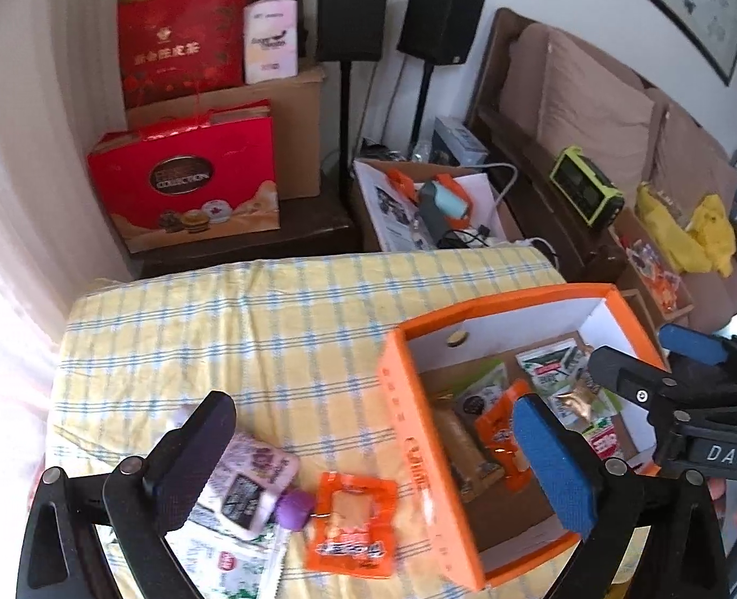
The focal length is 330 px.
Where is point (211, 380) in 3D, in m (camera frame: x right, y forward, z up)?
(-0.131, 0.249, -0.067)

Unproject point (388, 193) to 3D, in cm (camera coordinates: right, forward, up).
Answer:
(4.1, 67.0, 22.2)

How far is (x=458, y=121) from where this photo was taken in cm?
93.7

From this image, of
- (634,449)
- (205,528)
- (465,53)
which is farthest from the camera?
(465,53)

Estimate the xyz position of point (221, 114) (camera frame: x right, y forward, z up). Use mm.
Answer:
(-233, 429, 293)

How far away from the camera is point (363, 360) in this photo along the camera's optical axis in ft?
0.92

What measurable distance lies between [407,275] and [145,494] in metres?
0.31

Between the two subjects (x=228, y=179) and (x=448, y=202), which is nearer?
(x=228, y=179)

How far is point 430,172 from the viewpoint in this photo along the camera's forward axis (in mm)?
728

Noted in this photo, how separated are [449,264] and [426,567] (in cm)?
29.7

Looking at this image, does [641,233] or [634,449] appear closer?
[634,449]

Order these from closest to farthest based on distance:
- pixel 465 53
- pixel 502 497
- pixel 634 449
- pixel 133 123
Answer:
pixel 502 497
pixel 634 449
pixel 133 123
pixel 465 53

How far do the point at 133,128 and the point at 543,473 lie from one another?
2.192 feet

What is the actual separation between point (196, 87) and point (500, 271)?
55.9cm

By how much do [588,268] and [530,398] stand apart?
517 millimetres

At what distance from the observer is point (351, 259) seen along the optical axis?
1.126 feet

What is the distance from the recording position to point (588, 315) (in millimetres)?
302

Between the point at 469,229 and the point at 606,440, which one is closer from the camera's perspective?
the point at 606,440

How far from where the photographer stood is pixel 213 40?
37.1 cm

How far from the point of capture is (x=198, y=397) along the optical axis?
0.783 ft

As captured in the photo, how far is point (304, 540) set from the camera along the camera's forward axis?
0.18 metres

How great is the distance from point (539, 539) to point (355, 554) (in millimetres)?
126

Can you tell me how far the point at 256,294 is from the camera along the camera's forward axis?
0.992 ft
